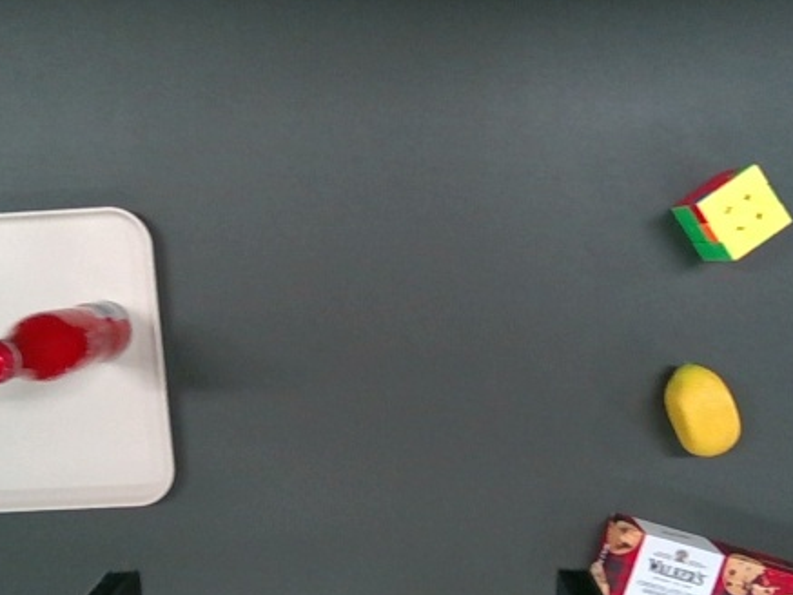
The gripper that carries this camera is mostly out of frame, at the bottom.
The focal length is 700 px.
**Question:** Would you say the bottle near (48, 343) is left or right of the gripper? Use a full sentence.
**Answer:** In the photo, the bottle near (48, 343) is found to the left of the gripper.

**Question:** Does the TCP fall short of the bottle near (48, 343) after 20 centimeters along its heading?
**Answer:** yep

